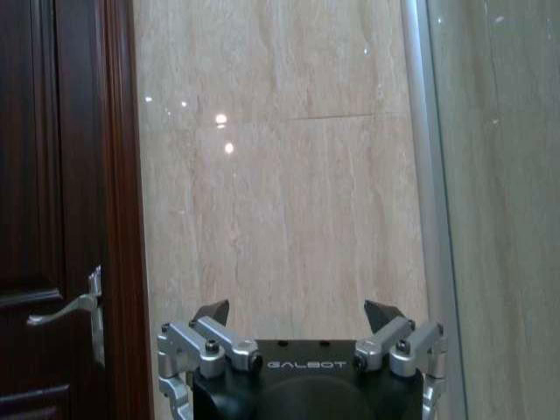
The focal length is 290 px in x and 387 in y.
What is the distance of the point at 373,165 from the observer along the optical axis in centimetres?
54.5

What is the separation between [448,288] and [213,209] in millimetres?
439

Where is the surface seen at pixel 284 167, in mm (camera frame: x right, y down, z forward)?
(3, -64, 525)

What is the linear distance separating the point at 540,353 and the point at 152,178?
751 mm

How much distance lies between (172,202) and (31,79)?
1.244ft

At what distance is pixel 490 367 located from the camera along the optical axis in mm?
519

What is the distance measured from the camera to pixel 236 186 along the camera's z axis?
513 mm

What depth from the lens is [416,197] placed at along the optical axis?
21.73 inches

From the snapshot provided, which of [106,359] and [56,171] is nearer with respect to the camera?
[106,359]

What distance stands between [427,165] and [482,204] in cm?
12.0

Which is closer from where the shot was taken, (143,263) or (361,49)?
(143,263)

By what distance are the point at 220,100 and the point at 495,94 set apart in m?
0.530

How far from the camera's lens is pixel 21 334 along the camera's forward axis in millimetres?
549

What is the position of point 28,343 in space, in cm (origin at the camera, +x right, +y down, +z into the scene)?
(-49.8, 19.0, 54.9)

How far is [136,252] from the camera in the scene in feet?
1.540

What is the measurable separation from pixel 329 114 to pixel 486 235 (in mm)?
349

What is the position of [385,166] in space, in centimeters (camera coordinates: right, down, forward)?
(19.8, -6.9, 54.8)

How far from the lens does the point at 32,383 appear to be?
547 millimetres

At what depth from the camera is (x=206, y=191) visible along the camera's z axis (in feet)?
1.663

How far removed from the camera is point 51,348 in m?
0.553
